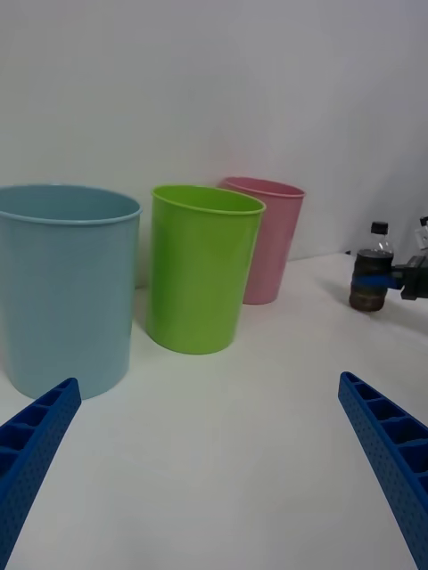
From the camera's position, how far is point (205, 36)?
20.29 inches

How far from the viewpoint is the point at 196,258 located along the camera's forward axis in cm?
42.9

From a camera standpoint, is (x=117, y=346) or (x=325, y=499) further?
(x=117, y=346)

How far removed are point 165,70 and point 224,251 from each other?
292 mm

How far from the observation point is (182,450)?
13.66 inches

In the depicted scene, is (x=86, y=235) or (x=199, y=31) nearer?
(x=86, y=235)

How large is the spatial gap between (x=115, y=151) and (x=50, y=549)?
0.47m

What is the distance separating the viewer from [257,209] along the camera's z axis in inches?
18.67

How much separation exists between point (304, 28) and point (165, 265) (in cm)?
51.0

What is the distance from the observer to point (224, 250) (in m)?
0.43

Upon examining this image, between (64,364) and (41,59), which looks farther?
(41,59)

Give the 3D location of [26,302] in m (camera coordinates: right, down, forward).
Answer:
(-0.172, 0.014, 0.323)

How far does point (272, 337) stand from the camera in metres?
0.56

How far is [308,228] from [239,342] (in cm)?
47.5

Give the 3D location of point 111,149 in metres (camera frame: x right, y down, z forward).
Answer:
(-0.148, -0.201, 0.508)

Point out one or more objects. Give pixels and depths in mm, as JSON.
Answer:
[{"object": "light blue bin", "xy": [67, 286], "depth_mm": 320}, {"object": "bottle", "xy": [374, 264], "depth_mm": 657}]

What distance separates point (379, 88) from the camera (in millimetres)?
791

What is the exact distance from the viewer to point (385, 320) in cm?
66.6
